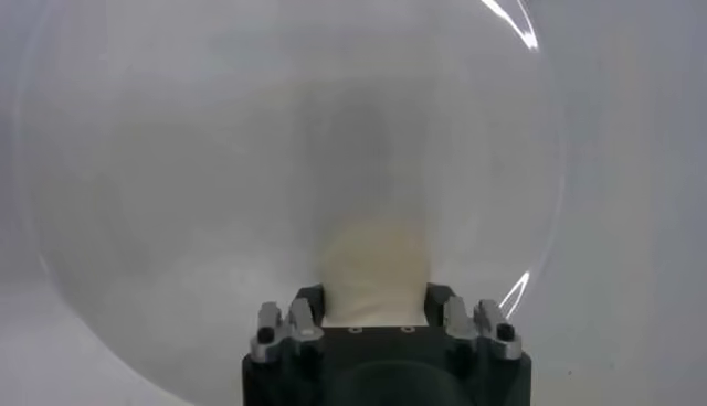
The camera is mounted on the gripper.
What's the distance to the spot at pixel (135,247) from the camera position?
About 20 cm.
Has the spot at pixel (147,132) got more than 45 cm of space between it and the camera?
No.
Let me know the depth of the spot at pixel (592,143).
About 28 cm.
